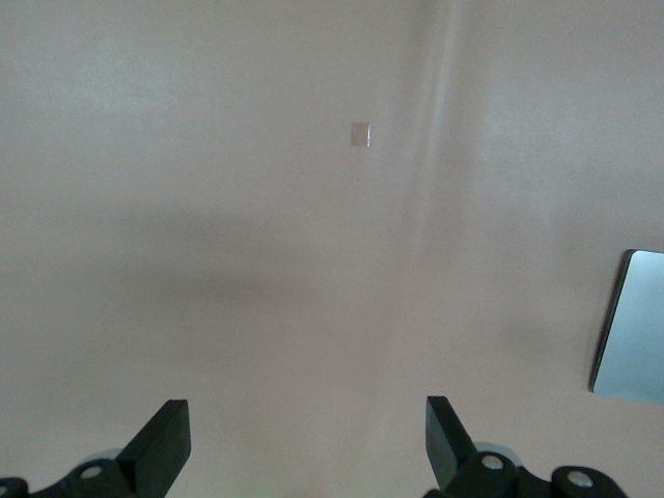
farthest of the point at column 493, row 220 and the point at column 164, row 431 ... point at column 493, row 220
depth to the point at column 634, row 162 (centimetres) ... 50.2
the point at column 534, row 22 distance to camera (centimetres) ... 47.5
